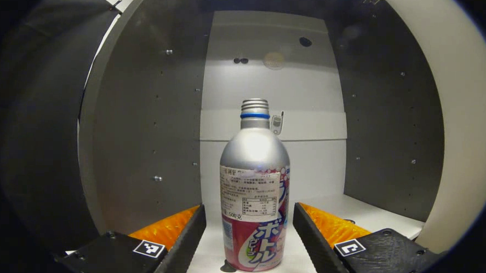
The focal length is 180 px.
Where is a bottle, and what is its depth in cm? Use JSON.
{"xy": [255, 188], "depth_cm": 12.2}
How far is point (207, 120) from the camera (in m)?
0.358
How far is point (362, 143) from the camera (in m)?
0.322
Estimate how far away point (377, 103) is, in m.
0.271
